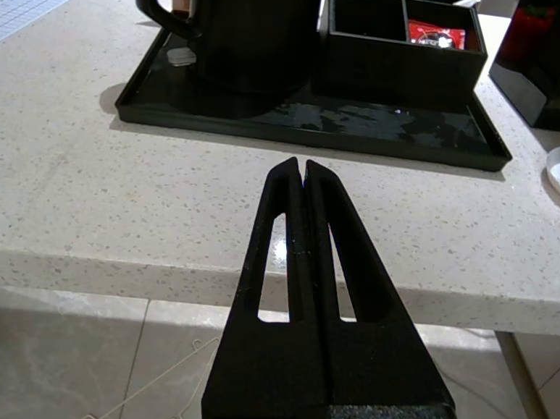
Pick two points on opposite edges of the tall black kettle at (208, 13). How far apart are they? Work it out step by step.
Real span ~ 16.3 cm
Opposite edges: (145, 13), (317, 13)
Span in the image = 317 - 145 = 172 px
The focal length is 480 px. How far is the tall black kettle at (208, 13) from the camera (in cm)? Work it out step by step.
Distance = focal length * real span / span in the image = 480 * 16.3 / 172 = 45.5 cm
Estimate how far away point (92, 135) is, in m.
0.399
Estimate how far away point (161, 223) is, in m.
0.330
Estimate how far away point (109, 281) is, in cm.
31.0
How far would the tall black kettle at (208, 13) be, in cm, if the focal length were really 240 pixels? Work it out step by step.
Distance = focal length * real span / span in the image = 240 * 16.3 / 172 = 22.7 cm
